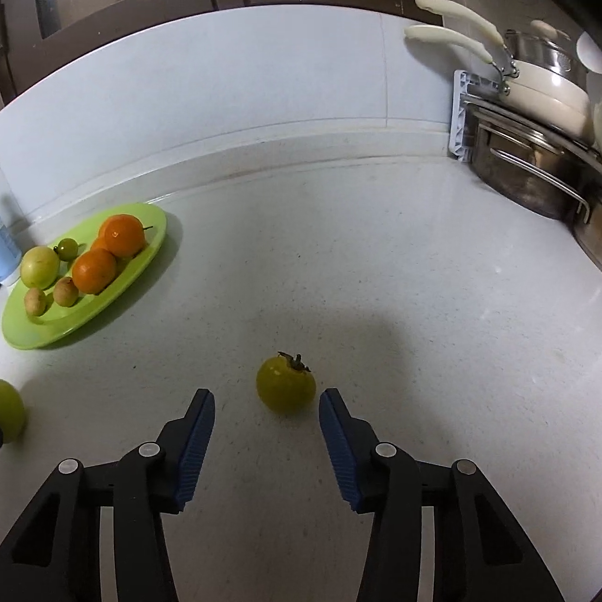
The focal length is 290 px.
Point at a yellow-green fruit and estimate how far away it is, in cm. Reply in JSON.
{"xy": [286, 385], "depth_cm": 12.9}
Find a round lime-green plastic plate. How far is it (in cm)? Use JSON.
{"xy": [24, 331], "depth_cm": 20.2}
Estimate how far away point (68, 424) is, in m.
0.151
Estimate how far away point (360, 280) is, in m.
0.199
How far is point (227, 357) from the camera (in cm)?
17.3
